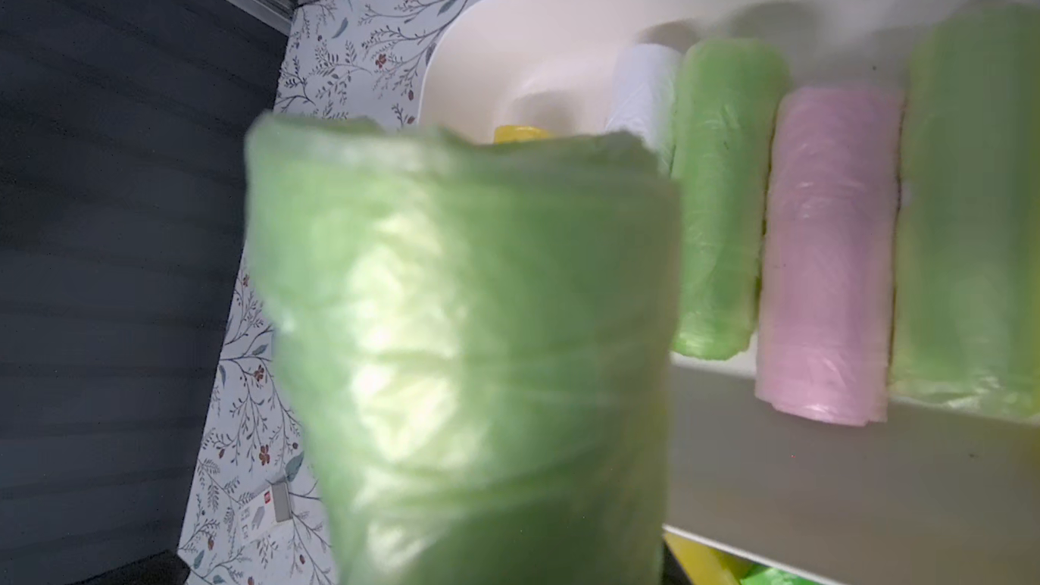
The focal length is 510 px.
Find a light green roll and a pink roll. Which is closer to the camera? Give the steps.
Light green roll: at (736, 72), depth ≈ 24.0 cm
Pink roll: at (832, 173), depth ≈ 21.5 cm
Comparison: 21.5 < 24.0
Closer to the camera: pink roll
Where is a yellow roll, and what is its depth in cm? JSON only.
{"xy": [716, 571], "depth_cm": 22.5}
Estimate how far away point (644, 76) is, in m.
0.27
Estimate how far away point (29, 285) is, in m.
0.49
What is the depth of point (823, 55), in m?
0.27
